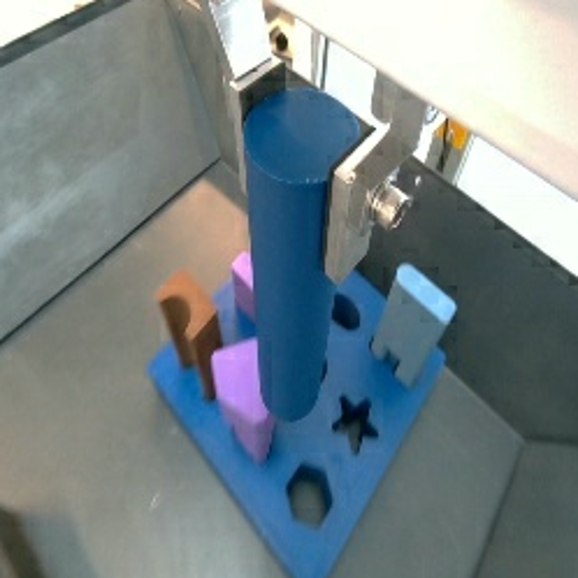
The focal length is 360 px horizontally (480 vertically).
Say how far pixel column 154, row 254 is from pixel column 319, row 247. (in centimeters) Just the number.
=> 42
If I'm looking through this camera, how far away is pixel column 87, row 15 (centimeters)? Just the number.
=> 48
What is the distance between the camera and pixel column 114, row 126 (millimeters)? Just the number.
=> 498
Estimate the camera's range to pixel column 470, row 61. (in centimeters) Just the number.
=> 7
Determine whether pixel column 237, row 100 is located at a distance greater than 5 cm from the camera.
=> yes
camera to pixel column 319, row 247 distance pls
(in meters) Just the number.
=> 0.13
